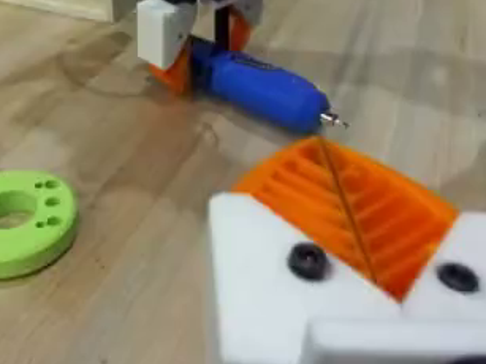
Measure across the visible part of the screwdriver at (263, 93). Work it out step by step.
True span ≈ 4.3 cm
Edges: (255, 113), (275, 66)
Span in pixels = √((275 - 255)² + (113 - 66)²) = 51 px
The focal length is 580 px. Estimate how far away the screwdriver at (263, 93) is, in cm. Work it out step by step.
Distance from the camera = focal length × true span / span in pixels = 580 × 4.3 / 51 = 48.9 cm
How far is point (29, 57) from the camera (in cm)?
60.3
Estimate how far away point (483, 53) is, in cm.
60.7
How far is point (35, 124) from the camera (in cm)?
50.1
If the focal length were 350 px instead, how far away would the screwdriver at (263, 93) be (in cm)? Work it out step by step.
Distance from the camera = focal length × true span / span in pixels = 350 × 4.3 / 51 = 29.5 cm
